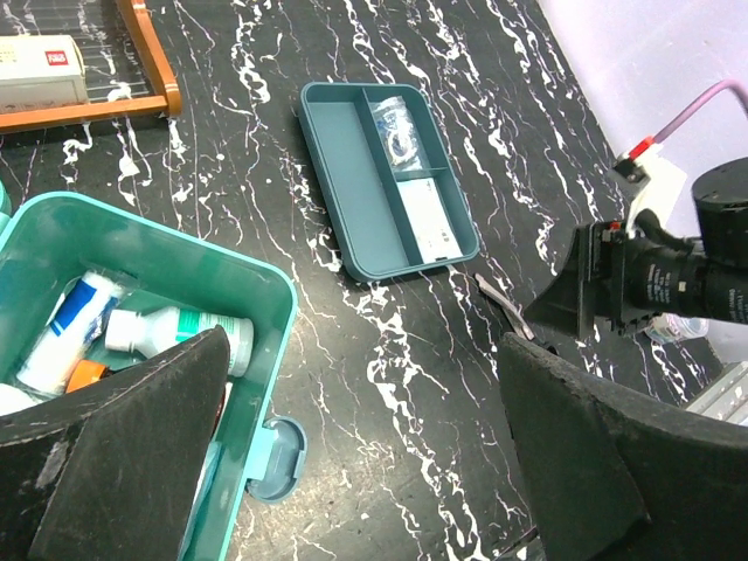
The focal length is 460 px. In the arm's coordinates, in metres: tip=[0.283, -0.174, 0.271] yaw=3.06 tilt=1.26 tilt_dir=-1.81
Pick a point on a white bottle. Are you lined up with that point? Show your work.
White bottle: pixel (152, 333)
Spot straight below the gripper: (255, 391)
Gap right in the image ≈ -0.060 m
Gap up in the image ≈ 0.043 m
Image right, in the arm's axes = (cos(yaw), sin(yaw)) = (cos(3.06), sin(3.06)) = (-0.997, 0.082)
Image up, in the arm's axes = (-sin(yaw), cos(yaw)) = (-0.082, -0.997)
Move = gap right * image right + gap up * image up = -0.060 * (-0.997, 0.082) + 0.043 * (-0.082, -0.997) = (0.056, -0.048) m
Target = tip + move = (0.283, -0.174) + (0.056, -0.048) = (0.339, -0.222) m
Length of the move = sqrt(0.056^2 + (-0.048)^2) = 0.074 m
Lined up (within 0.02 m)? 0.074 >= 0.02, so no
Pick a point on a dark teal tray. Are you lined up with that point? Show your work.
Dark teal tray: pixel (357, 178)
Spot straight below the gripper: (255, 391)
Gap right in the image ≈ 0.110 m
Gap up in the image ≈ 0.240 m
Image right, in the arm's axes = (cos(yaw), sin(yaw)) = (cos(3.06), sin(3.06)) = (-0.997, 0.082)
Image up, in the arm's axes = (-sin(yaw), cos(yaw)) = (-0.082, -0.997)
Move = gap right * image right + gap up * image up = 0.110 * (-0.997, 0.082) + 0.240 * (-0.082, -0.997) = (-0.129, -0.230) m
Target = tip + move = (0.283, -0.174) + (-0.129, -0.230) = (0.154, -0.404) m
Length of the move = sqrt((-0.129)^2 + (-0.230)^2) = 0.264 m
Lined up (within 0.02 m)? 0.264 >= 0.02, so no
